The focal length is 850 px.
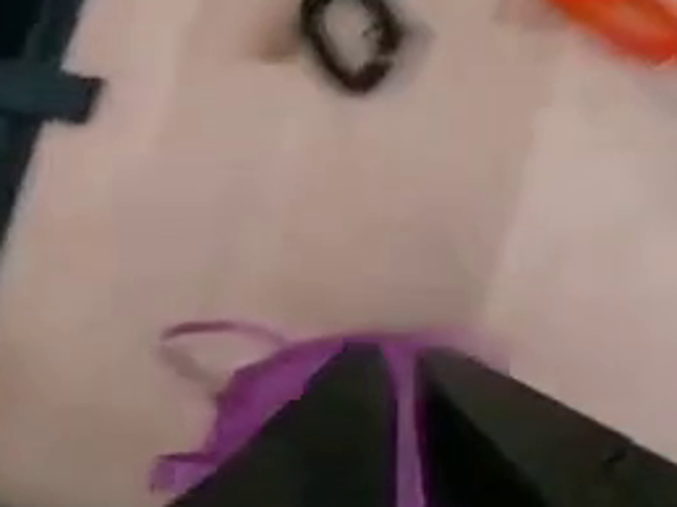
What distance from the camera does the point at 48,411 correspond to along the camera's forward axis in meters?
0.364

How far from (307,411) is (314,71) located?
287 mm

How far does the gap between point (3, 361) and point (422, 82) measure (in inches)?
8.28

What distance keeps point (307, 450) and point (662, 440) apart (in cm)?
27.3

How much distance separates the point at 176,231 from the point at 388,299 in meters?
0.092

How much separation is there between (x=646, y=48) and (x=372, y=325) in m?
0.146

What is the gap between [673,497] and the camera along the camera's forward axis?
0.067 metres

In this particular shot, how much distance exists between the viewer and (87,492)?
35.6 centimetres

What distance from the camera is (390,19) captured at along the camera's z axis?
13.74 inches

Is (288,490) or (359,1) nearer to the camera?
(288,490)

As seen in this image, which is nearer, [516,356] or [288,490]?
[288,490]

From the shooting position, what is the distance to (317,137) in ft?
1.163

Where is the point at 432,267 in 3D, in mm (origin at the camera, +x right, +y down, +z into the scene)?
(35, 5, 340)

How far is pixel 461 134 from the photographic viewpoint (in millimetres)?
343

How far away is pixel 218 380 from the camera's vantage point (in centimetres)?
35.1

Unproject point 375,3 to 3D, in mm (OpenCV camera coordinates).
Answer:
(14, -99, 351)

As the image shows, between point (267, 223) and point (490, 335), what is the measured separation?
0.319 ft

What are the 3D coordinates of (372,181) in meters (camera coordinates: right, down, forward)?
(0.013, -0.028, 0.348)

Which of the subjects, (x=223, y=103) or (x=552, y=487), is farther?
(x=223, y=103)

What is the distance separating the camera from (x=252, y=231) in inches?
13.98

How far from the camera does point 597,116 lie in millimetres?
334
